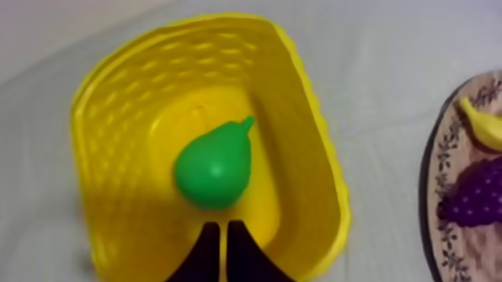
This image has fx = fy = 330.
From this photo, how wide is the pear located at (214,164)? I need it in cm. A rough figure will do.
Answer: 7 centimeters.
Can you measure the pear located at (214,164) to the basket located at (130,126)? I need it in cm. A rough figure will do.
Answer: 11 centimeters.
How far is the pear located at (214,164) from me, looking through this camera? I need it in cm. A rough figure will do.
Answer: 29 centimeters.
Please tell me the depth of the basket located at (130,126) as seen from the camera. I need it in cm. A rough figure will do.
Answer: 33 centimeters.
